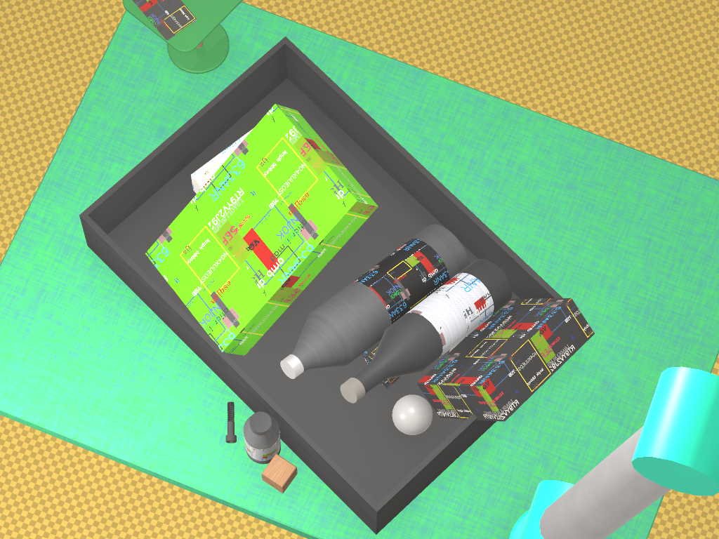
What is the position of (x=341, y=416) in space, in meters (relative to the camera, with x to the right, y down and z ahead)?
(-0.025, 0.208, 3.676)

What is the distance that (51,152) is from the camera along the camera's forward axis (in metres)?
4.53

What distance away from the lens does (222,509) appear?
4302mm

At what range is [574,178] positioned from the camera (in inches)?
149.93

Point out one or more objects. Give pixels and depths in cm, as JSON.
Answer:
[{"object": "block", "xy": [279, 473], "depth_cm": 361.3}, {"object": "box", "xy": [506, 359], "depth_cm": 350.8}]

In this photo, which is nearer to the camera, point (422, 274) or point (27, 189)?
point (422, 274)

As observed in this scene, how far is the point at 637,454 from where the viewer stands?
9.561ft

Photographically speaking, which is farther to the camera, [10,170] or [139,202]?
[10,170]

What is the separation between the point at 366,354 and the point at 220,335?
20.9cm

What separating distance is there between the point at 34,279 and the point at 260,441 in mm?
439

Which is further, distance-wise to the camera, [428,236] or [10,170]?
[10,170]

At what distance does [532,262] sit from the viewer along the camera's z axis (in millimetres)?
3762

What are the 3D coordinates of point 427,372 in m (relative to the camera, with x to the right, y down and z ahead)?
(0.097, 0.146, 3.700)

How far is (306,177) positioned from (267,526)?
0.93 m

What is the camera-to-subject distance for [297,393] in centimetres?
368.8

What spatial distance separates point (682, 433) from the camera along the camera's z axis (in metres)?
2.89

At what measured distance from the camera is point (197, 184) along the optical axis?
374.8 centimetres

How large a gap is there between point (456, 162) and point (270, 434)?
1.732ft
